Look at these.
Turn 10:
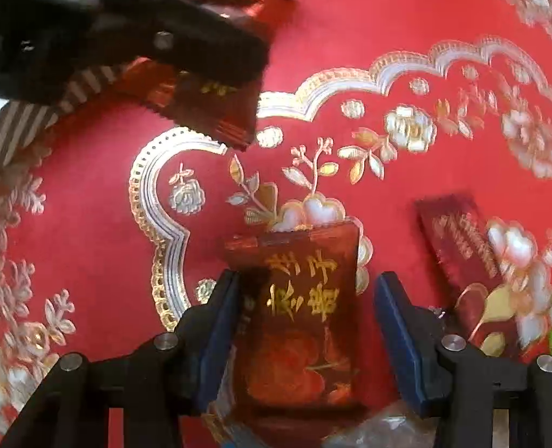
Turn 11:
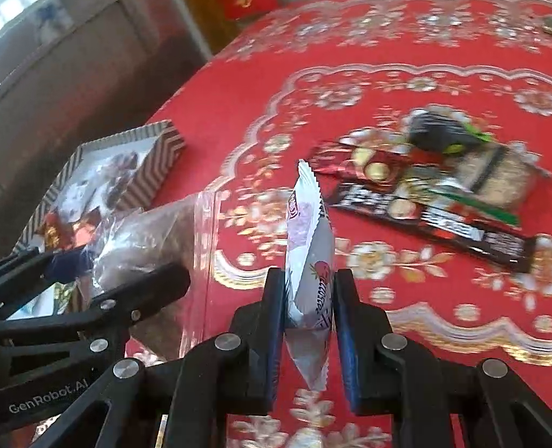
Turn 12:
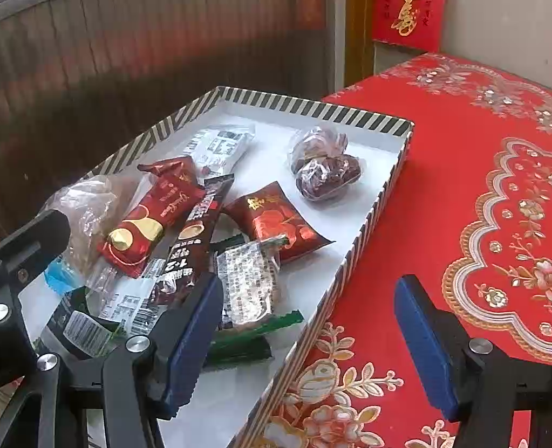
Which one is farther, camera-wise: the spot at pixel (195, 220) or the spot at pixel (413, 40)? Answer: spot at pixel (413, 40)
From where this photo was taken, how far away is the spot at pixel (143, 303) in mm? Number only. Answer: 168
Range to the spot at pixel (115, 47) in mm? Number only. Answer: 369
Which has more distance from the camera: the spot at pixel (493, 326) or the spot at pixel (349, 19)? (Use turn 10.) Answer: spot at pixel (349, 19)
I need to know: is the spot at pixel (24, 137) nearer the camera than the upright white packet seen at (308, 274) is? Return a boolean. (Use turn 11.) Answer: false
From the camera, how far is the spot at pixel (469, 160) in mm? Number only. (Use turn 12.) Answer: 286
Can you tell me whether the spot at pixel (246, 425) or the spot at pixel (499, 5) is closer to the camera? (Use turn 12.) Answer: spot at pixel (246, 425)
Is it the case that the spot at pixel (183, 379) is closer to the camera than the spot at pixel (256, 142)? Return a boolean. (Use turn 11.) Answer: true
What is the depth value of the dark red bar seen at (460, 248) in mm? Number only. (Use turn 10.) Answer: 121
